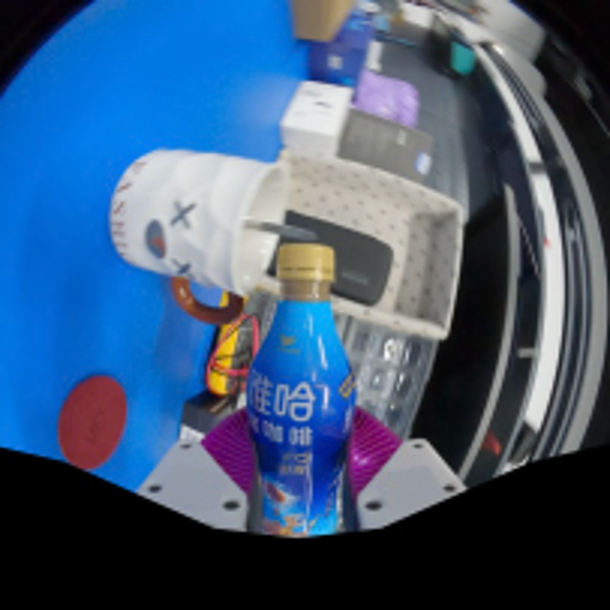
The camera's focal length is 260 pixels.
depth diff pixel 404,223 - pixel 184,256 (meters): 0.351
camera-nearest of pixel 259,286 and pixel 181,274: pixel 181,274
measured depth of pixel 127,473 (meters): 0.182
